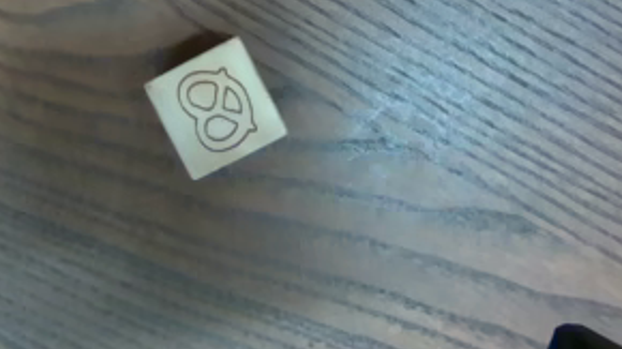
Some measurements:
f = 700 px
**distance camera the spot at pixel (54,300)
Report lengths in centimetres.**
22.4 cm.

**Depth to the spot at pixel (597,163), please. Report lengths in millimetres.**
236 mm.

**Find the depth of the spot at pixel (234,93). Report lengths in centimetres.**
18.8 cm.

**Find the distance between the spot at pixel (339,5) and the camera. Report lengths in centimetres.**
21.7 cm.

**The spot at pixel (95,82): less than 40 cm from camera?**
Yes.

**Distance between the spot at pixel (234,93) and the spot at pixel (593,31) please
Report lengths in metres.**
0.113 m.

